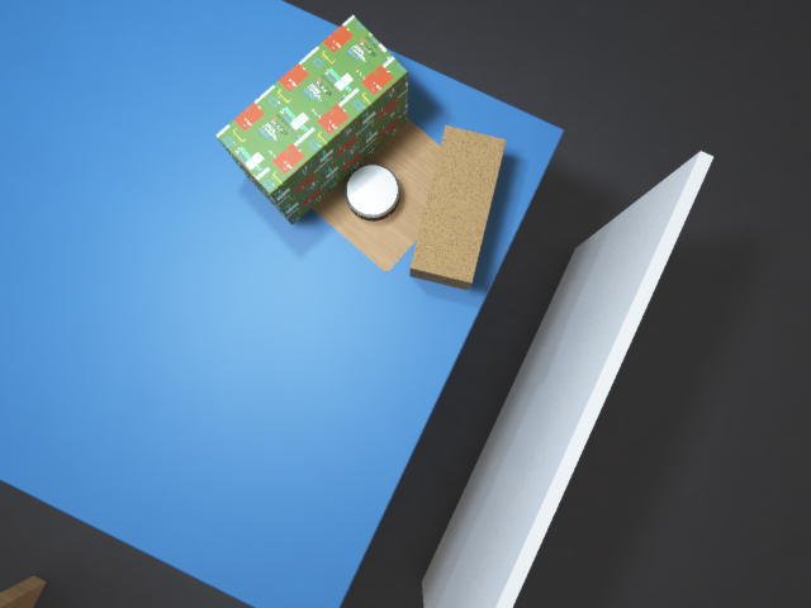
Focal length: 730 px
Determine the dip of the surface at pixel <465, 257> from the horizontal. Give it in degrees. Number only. 0
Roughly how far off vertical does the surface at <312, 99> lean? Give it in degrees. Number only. 90
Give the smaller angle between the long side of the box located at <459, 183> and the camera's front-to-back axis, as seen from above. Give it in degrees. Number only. 13
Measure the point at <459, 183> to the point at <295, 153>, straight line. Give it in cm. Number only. 24.7
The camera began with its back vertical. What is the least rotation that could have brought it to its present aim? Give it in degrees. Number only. 84
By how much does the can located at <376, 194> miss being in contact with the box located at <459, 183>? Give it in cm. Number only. 4.4
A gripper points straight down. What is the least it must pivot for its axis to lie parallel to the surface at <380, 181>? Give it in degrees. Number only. 90
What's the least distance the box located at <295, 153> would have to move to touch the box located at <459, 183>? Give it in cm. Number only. 6.6
